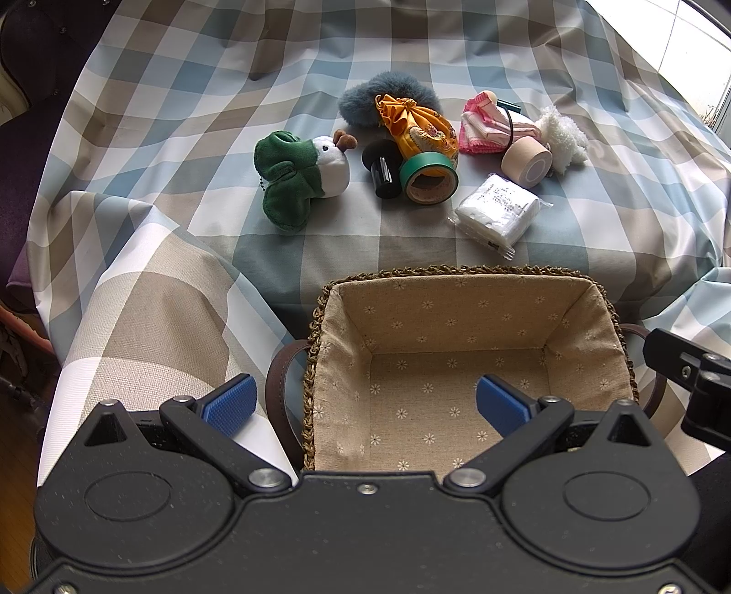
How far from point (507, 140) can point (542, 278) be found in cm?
14.3

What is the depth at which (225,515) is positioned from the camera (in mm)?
45

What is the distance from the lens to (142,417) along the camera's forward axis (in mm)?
79

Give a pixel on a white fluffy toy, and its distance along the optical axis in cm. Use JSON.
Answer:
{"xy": [563, 137], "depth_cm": 27.9}

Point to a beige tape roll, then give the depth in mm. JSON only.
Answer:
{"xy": [527, 162], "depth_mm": 264}

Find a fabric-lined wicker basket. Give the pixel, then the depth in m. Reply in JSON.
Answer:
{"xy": [594, 298], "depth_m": 0.234}

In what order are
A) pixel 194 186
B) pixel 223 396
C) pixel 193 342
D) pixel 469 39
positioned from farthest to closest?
pixel 469 39
pixel 194 186
pixel 193 342
pixel 223 396

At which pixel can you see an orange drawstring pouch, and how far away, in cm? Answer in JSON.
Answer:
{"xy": [422, 129], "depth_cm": 26.5}

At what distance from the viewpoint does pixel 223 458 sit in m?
0.063

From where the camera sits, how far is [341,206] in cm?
29.3

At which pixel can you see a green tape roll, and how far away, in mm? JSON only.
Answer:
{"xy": [429, 177], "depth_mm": 276}

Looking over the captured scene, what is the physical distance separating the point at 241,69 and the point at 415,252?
483mm

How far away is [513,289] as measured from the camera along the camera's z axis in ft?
0.829

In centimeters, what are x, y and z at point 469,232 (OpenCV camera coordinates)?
(8.2, -5.3, 26.6)

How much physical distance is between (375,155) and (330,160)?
0.175 ft

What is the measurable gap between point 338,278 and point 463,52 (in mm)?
471

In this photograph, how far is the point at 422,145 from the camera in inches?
10.22

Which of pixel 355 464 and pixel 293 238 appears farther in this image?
pixel 293 238

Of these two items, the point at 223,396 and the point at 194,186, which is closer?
the point at 223,396

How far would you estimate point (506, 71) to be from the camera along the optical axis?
1.418ft

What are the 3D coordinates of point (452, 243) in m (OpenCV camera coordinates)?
(0.069, -0.044, 0.271)

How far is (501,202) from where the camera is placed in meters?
0.253

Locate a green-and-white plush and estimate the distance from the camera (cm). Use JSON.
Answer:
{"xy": [301, 178], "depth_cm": 25.6}
